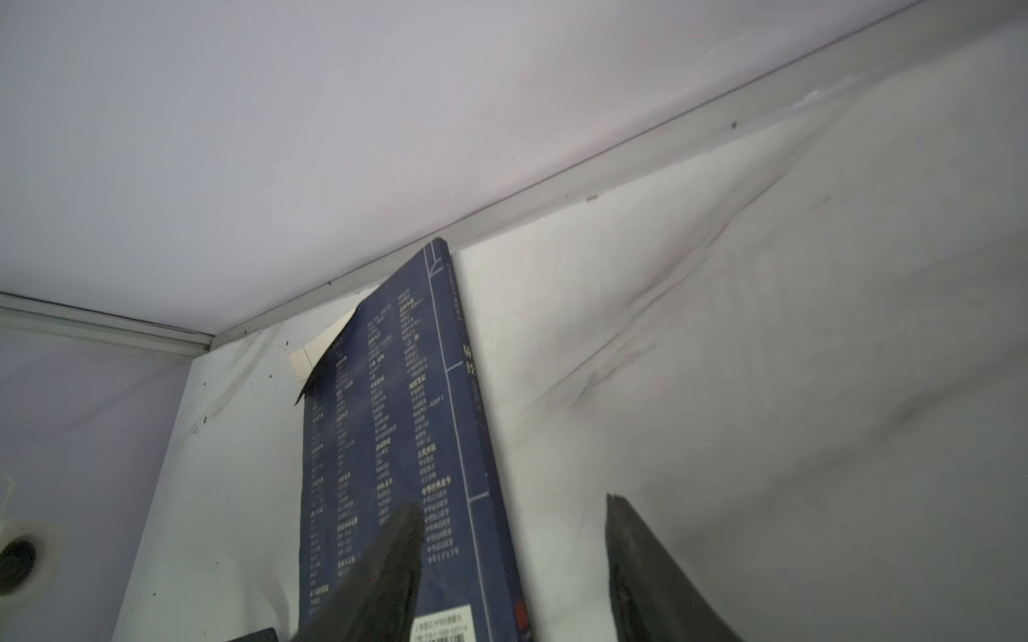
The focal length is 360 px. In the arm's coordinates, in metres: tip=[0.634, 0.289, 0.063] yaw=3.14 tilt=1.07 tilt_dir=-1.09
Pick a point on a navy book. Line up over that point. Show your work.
Navy book: at (398, 444)
Where the gripper would land: (570, 511)
Error right in the picture ≈ -0.082 m
Error up in the picture ≈ 0.024 m
Picture right, in the arm's axes = (cos(yaw), sin(yaw)) = (cos(3.14), sin(3.14)) = (-1.000, 0.002)
Picture up, in the arm's axes = (-sin(yaw), cos(yaw)) = (-0.002, -1.000)
Move = error right × picture right + error up × picture up = -0.082 × (-1.000, 0.002) + 0.024 × (-0.002, -1.000) = (0.082, -0.024) m
New position = tip + move = (0.634, 0.289) + (0.082, -0.024) = (0.716, 0.265) m
Length of the move = √(0.082² + (-0.024)²) = 0.085 m
Lined up before the move (within 0.02 m)? 0.085 ≥ 0.02, so no
